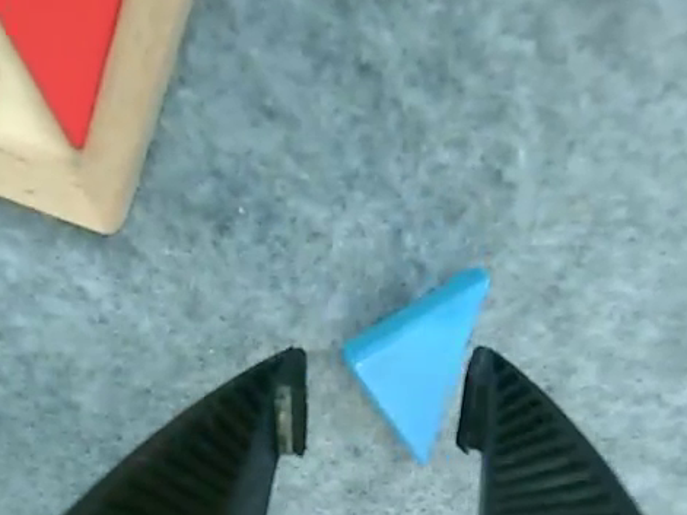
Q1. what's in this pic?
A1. A wrist-camera view of a blue triangular piece near open black gripper jaws on a mottled grey surface, with part of a wooden frame and a red piece in the corner.

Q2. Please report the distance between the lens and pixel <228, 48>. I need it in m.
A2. 0.124 meters.

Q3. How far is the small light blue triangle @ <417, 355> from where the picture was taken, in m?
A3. 0.135 meters.

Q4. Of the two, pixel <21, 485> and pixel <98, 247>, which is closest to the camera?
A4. Pixel <98, 247>.

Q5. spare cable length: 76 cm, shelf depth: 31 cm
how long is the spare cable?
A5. The spare cable is 76 cm long.

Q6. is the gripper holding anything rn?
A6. No, the jaws are open and don't appear to be gripping anything.

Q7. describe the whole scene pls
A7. Two black gripper jaws come in from the bottom edge, with a light blue triangular piece lying between and just ahead of them. The surface is mottled grey. At the top left, the corner of a light wooden frame is partly in view with a pointed red piece inside it.

